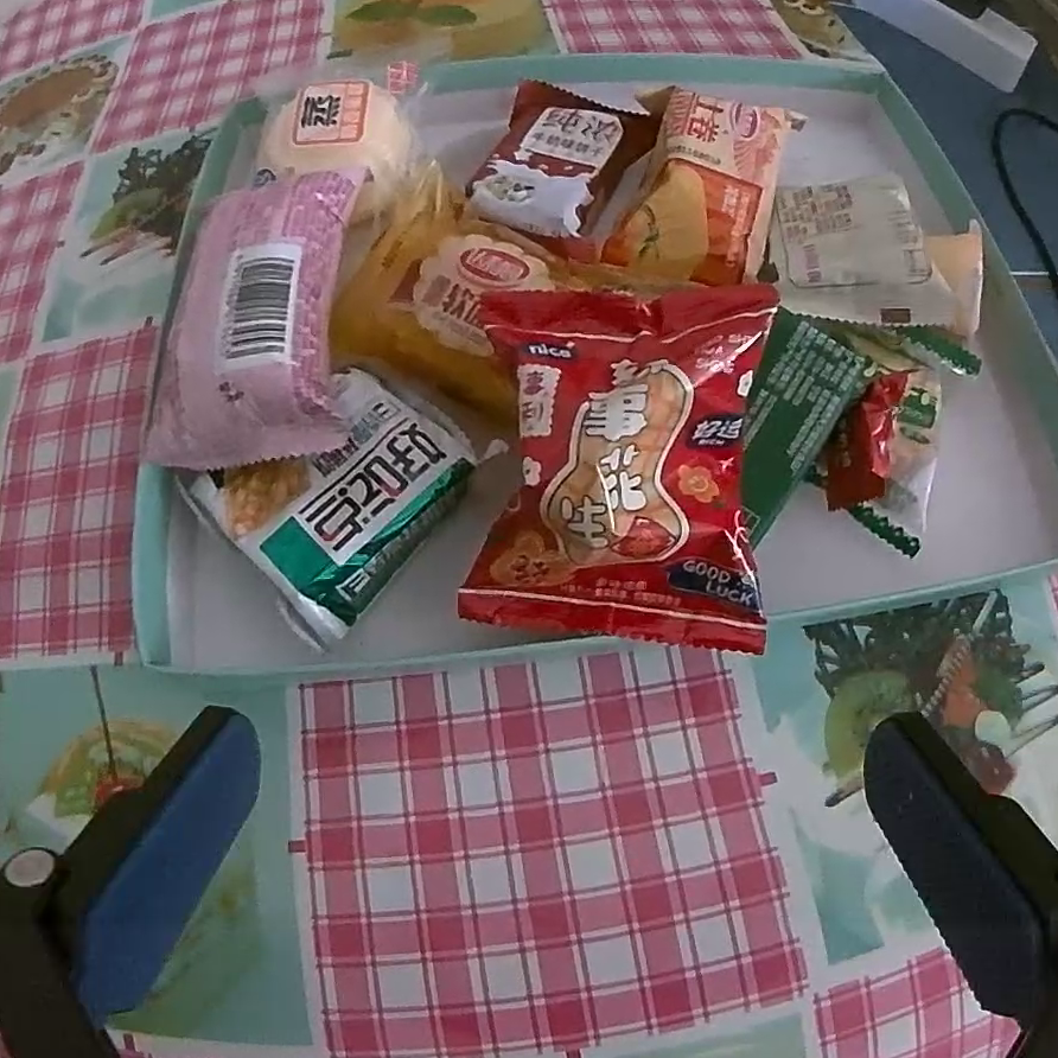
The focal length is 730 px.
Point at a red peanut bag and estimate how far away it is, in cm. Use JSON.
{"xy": [620, 470], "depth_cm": 15.3}
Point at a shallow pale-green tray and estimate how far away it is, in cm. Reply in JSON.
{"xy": [1037, 365], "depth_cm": 21.5}
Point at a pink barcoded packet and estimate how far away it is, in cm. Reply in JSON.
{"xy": [256, 318], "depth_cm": 17.3}
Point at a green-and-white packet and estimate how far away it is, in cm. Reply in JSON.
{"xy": [356, 516], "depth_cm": 18.2}
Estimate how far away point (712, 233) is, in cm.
21.9
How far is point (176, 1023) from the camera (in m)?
0.142
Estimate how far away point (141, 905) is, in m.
0.066
